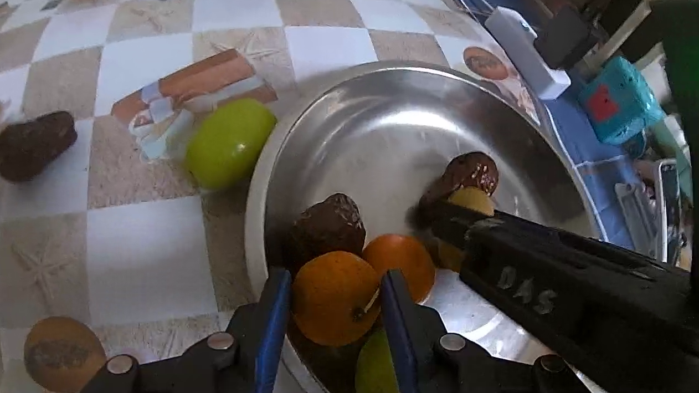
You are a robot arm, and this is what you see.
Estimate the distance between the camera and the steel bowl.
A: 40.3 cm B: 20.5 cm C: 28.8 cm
B: 20.5 cm
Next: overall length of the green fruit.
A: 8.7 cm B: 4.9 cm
B: 4.9 cm
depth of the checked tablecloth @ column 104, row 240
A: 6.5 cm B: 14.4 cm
B: 14.4 cm
